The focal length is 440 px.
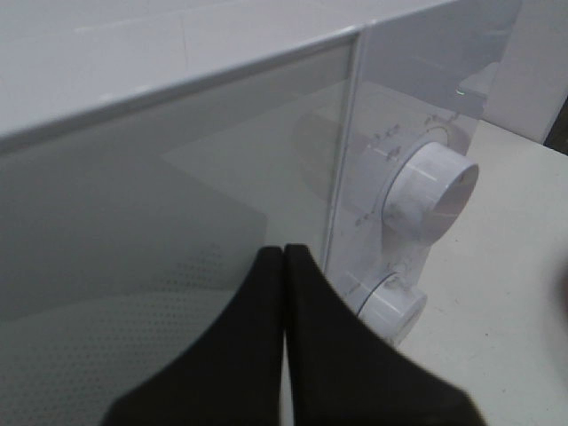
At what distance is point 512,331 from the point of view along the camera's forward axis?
0.333 metres

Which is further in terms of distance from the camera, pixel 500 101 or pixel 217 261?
pixel 500 101

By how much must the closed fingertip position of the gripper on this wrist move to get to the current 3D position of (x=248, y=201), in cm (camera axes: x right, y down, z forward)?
(-0.8, -3.0, -1.2)

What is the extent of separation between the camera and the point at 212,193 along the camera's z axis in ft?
0.324

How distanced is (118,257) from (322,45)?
0.209 feet

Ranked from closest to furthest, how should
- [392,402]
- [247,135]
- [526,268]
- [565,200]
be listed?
[392,402]
[247,135]
[526,268]
[565,200]

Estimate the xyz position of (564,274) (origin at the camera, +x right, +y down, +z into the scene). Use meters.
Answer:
(0.244, 0.070, 0.383)

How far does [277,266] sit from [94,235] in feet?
0.135

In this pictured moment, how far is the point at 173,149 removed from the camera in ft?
0.281

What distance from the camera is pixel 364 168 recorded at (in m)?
0.139

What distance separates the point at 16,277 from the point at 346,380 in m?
0.058

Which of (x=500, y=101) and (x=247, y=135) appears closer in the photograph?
(x=247, y=135)

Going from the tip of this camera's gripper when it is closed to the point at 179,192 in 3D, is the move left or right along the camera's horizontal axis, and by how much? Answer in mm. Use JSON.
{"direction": "left", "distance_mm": 21}

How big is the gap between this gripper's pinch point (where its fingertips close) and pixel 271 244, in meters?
0.018

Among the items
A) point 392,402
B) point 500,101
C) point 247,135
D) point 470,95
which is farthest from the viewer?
point 500,101

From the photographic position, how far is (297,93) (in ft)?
0.334

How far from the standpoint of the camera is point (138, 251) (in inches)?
3.64

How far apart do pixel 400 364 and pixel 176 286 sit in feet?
0.193

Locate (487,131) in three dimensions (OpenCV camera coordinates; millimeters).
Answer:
(265, -80, 570)

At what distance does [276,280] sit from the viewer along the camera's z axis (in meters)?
0.097

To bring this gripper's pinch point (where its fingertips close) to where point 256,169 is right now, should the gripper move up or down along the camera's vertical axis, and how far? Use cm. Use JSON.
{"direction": "up", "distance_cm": 3.7}

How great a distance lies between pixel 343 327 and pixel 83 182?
5.2 cm

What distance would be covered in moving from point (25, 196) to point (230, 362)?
42 mm

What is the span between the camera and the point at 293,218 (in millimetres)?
127

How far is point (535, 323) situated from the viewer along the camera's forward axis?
0.341 m

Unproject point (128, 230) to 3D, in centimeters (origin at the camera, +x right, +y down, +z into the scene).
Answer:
(-3.1, 0.7, 8.8)

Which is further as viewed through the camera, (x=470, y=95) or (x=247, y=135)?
(x=470, y=95)
